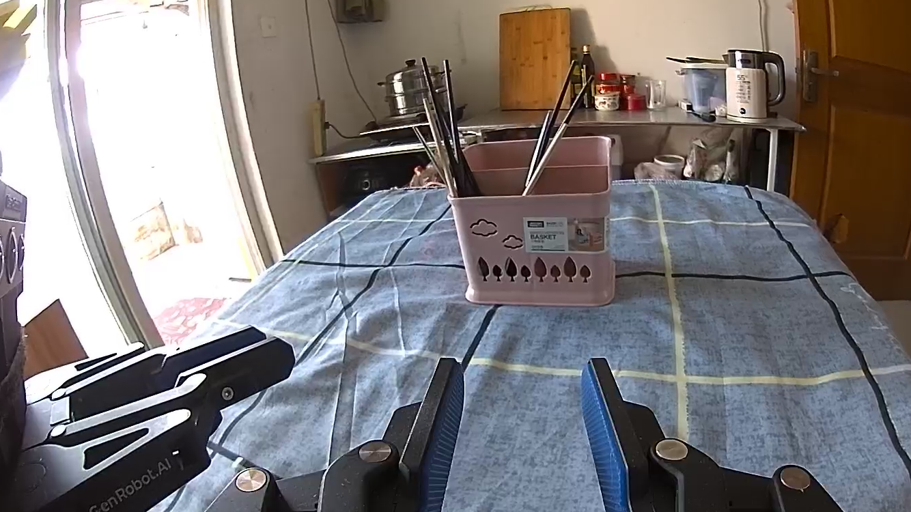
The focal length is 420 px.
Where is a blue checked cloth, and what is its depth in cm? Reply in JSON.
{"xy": [735, 326], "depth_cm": 32.5}
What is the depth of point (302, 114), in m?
1.474
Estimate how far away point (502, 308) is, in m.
0.401
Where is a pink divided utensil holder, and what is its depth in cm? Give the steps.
Pixel: (539, 249)
Opposite edges: (455, 224), (608, 220)
Size in the image = √((608 - 455)² + (224 - 220)²) = 153 px
Real size ≈ 14.0 cm
Distance from the camera = focal length × real size / size in the image = 420 × 14.0 / 153 = 38.4 cm
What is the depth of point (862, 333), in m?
0.277
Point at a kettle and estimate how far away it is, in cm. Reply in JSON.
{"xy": [747, 67], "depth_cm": 107.6}
